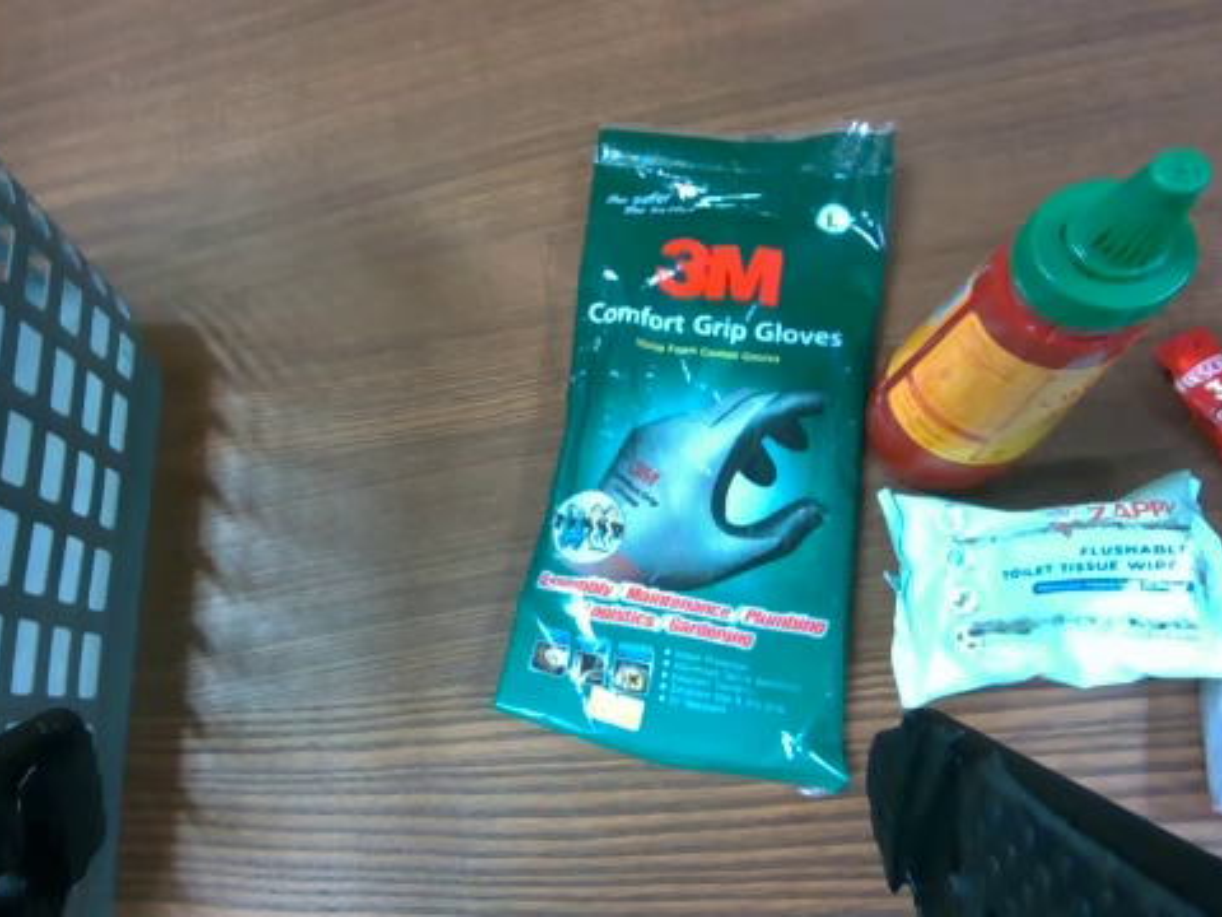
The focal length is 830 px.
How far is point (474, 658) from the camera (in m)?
0.365
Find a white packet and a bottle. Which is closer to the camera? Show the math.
White packet: pixel (1083, 597), depth ≈ 29.7 cm
Bottle: pixel (991, 370), depth ≈ 25.9 cm
Compare the depths: 25.9 < 29.7
Closer: bottle
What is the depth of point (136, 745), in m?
0.381
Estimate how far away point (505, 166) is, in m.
0.441
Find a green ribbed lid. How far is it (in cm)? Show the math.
Location: (1103, 253)
Edges: (1097, 181), (1148, 317)
Size in the image = √((1148 - 1097)² + (317 - 181)²) = 145 px
Physical size ≈ 3.8 cm
Distance from the camera = focal length · physical size / size in the image = 830 · 3.8 / 145 = 21.8 cm
